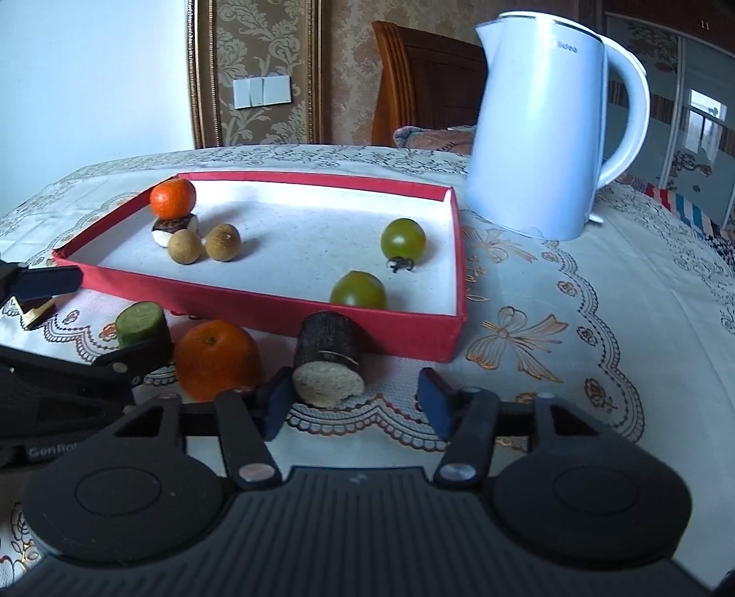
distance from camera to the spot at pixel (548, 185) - 29 cm
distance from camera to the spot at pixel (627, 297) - 23 cm
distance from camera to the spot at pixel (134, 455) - 5 cm
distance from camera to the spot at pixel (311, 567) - 4 cm
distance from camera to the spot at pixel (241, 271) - 25 cm
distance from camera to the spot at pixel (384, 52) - 98 cm
